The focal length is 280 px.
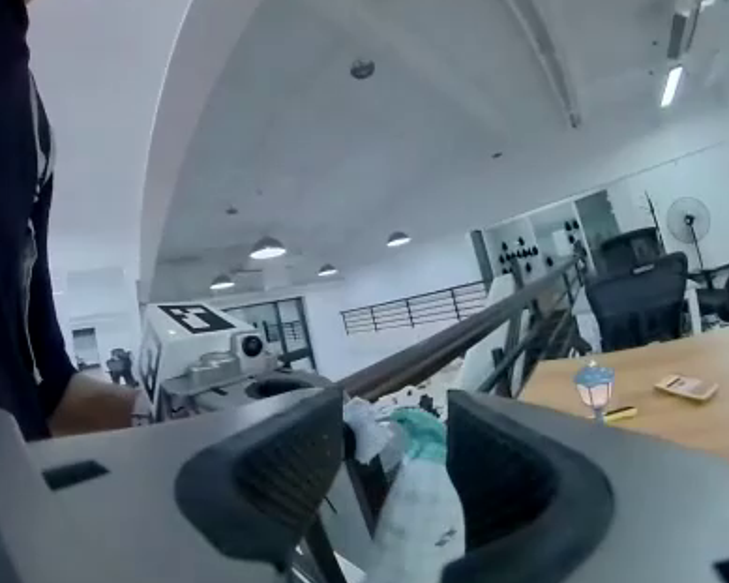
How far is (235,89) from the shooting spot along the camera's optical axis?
227.4 cm

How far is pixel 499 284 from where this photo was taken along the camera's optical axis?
4.574 metres

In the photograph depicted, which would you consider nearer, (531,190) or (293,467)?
(293,467)

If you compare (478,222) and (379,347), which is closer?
(478,222)

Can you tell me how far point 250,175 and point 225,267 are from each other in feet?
9.822

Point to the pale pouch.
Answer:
(396, 557)

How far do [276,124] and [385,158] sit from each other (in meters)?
1.831

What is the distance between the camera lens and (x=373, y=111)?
303.1cm

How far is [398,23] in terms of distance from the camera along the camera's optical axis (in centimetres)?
183.4

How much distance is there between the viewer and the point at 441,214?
220.78 inches

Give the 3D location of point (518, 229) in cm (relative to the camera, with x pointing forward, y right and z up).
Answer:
(560.8, 341.4, 132.6)

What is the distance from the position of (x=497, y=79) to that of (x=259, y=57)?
274.4 centimetres

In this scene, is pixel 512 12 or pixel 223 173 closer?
pixel 512 12

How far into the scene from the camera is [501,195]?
4876mm

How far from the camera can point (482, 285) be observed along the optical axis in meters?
5.591

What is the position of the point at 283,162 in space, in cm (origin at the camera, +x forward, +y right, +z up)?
(371.5, -118.1, 180.2)

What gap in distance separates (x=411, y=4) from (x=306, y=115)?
1.680 m

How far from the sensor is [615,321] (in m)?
0.992
